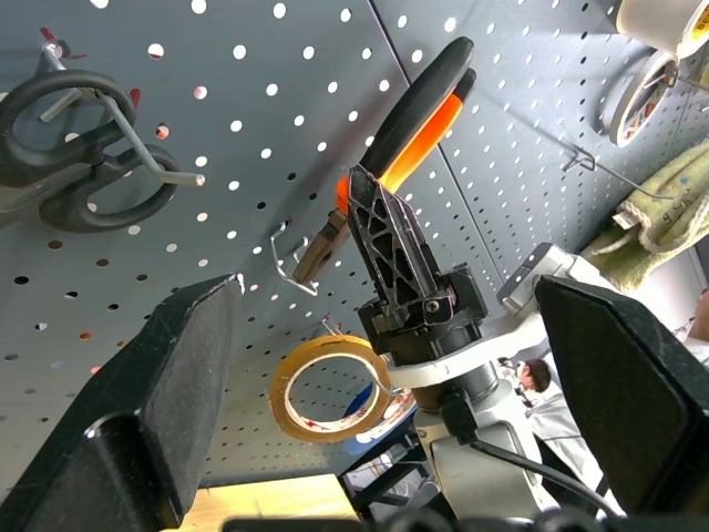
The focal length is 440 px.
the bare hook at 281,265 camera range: 12.0 inches
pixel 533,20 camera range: 11.5 inches
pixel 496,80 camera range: 12.3 inches
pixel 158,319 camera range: 3.0 inches
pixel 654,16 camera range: 12.6 inches
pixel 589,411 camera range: 3.3 inches
